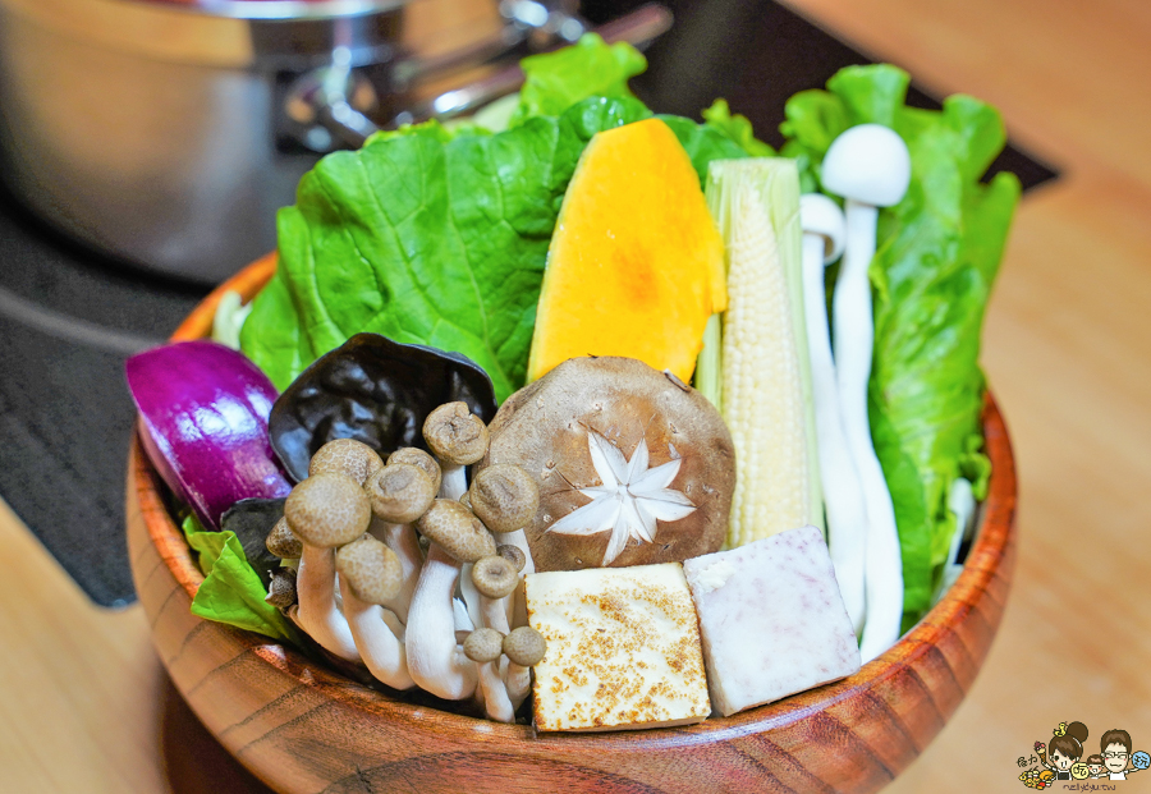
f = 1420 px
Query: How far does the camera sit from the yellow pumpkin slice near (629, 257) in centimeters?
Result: Roughly 29.3 centimetres
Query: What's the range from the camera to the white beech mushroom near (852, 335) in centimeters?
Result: Roughly 32.8 centimetres
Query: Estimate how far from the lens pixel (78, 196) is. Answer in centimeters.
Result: Roughly 40.5 centimetres
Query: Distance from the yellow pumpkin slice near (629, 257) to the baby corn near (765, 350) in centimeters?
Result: Roughly 3.8 centimetres
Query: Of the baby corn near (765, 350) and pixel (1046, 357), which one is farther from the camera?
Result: Pixel (1046, 357)
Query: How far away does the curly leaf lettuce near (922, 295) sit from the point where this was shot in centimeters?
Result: Roughly 34.9 centimetres
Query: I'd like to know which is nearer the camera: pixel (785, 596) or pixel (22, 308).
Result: Pixel (785, 596)
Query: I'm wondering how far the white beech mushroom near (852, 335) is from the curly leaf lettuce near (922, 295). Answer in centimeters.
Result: Roughly 3.2 centimetres
